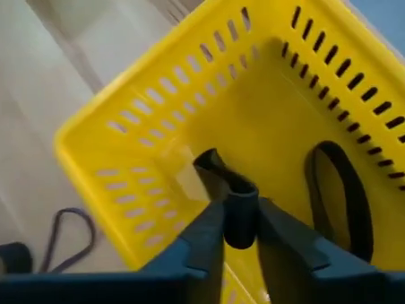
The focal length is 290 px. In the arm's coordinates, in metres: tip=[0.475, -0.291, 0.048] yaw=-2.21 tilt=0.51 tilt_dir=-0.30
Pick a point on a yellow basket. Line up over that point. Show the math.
Yellow basket: at (148, 135)
Where the gripper would land: (243, 211)
Error right in the picture ≈ -0.048 m
Error up in the picture ≈ 0.035 m
Picture right, in the arm's axes = (cos(yaw), sin(yaw)) = (cos(-2.21), sin(-2.21)) = (-0.597, -0.803)
Picture up, in the arm's axes = (-sin(yaw), cos(yaw)) = (0.803, -0.597)
Move = error right × picture right + error up × picture up = -0.048 × (-0.597, -0.803) + 0.035 × (0.803, -0.597) = (0.057, 0.018) m
Target = tip + move = (0.475, -0.291) + (0.057, 0.018) = (0.532, -0.273) m
Distance to move = √(0.057² + 0.018²) = 0.060 m
Lined up already (within 0.02 m)? 0.060 ≥ 0.02, so no
